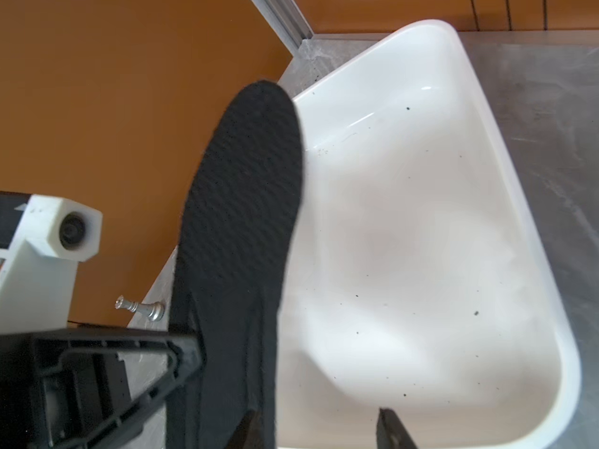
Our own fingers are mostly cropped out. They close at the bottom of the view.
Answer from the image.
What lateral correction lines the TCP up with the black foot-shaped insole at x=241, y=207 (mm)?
left by 45 mm

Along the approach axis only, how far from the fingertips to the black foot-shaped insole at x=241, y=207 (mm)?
107 mm

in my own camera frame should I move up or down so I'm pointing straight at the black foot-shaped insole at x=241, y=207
up

